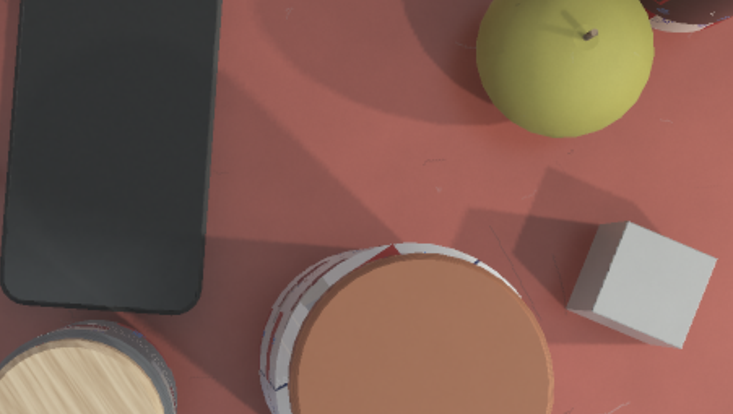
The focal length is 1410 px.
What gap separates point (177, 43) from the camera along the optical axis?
1.731 ft

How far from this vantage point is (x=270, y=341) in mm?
471

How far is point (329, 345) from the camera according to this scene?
0.41m

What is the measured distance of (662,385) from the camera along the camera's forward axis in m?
0.55

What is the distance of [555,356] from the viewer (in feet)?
1.80

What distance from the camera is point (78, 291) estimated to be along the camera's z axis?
0.52m

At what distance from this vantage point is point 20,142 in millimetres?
518

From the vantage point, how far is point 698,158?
559 mm
